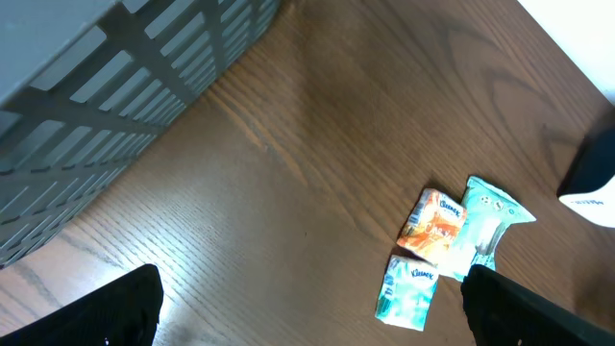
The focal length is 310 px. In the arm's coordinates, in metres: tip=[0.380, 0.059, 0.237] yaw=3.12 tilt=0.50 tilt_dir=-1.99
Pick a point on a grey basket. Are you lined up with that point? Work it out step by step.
Grey basket: at (94, 107)
Going straight down, the gripper lands at: (258, 205)
Offset right in the image ≈ -0.081 m
Offset up in the image ≈ 0.061 m
Image right, in the arm's axes = (cos(yaw), sin(yaw)) = (cos(3.12), sin(3.12)) = (-1.000, 0.022)
Image up, in the arm's axes = (-sin(yaw), cos(yaw)) = (-0.022, -1.000)
Move = offset right · image right + offset up · image up = -0.081 · (-1.000, 0.022) + 0.061 · (-0.022, -1.000) = (0.080, -0.063) m
Target = tip + move = (0.380, 0.059) + (0.080, -0.063) = (0.460, -0.004) m
Length of the move = √(0.080² + (-0.063)²) = 0.102 m
Lined up (within 0.02 m)? 0.102 ≥ 0.02, so no
